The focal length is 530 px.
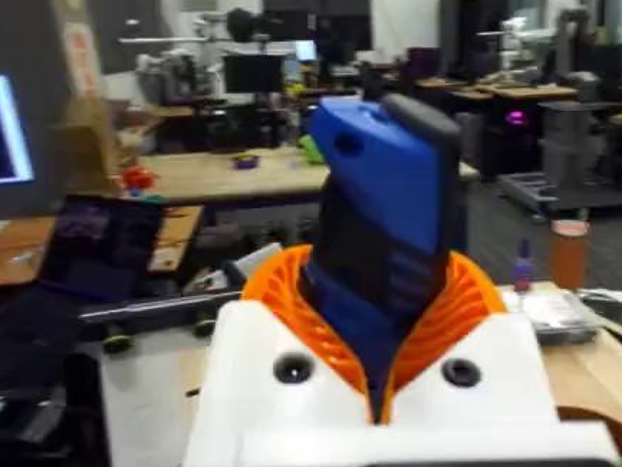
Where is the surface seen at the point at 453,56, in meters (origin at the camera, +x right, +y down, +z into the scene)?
(1.754, -2.181, 6.328)

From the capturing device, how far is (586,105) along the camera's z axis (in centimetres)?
386.8

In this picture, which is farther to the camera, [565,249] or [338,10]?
[338,10]

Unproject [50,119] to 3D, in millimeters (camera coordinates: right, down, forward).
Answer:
(-1156, -509, 2465)

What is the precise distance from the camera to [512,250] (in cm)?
325.8

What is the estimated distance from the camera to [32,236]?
1.907 m

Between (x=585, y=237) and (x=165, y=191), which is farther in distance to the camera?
(x=165, y=191)

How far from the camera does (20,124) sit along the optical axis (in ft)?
6.106

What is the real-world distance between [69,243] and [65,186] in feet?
4.149

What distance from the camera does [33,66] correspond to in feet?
7.829

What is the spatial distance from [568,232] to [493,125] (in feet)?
12.241

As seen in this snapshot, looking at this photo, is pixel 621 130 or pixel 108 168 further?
pixel 621 130

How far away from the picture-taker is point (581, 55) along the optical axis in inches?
170.19

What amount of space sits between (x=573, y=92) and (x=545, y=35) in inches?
34.53

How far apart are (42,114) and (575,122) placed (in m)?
3.515

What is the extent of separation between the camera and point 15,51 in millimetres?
2346

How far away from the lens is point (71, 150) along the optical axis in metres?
2.289
